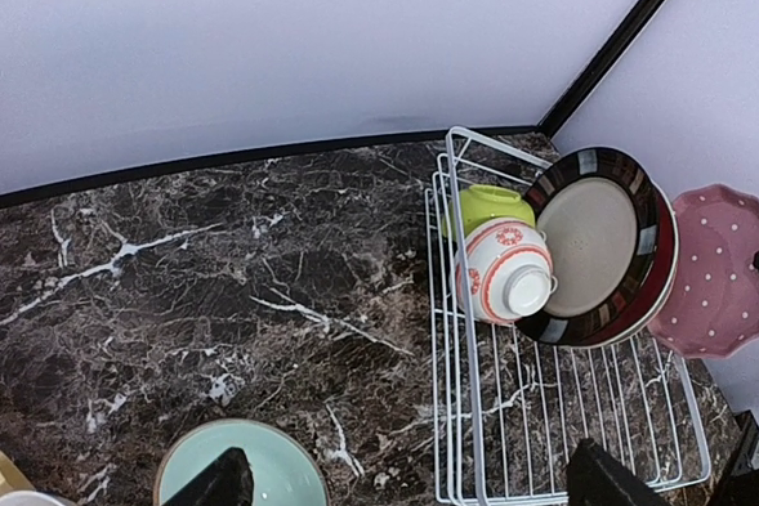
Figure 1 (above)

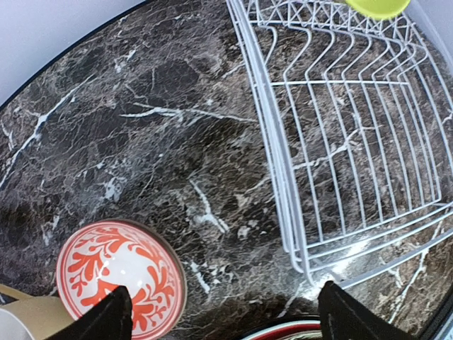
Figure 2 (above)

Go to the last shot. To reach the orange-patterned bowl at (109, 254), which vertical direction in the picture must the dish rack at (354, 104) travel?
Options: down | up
down
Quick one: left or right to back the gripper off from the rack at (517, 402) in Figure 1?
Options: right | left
left
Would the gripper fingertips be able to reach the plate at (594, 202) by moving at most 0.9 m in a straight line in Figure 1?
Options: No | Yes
Yes
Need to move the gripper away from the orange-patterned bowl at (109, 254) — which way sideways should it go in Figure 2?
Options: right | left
right
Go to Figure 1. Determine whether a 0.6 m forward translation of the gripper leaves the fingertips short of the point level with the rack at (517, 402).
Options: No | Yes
No
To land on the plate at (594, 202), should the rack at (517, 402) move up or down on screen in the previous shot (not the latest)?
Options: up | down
up
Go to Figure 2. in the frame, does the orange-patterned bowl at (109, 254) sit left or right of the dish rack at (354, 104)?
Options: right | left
left
